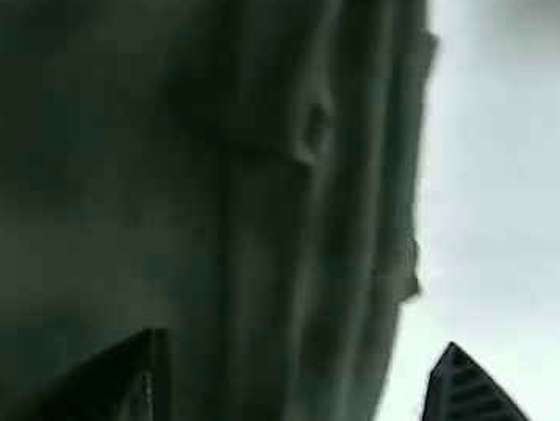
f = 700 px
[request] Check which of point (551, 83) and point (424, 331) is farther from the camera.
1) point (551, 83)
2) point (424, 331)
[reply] 2
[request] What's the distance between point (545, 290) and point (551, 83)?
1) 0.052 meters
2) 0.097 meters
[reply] 1
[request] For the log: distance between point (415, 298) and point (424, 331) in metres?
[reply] 0.010 meters
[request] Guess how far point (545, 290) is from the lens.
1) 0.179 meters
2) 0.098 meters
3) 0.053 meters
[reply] 1
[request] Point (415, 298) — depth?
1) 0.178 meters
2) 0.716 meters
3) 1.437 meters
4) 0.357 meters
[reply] 1
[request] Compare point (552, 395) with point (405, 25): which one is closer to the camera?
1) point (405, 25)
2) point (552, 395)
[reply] 1
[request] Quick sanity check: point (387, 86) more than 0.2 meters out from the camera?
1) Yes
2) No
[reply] 2
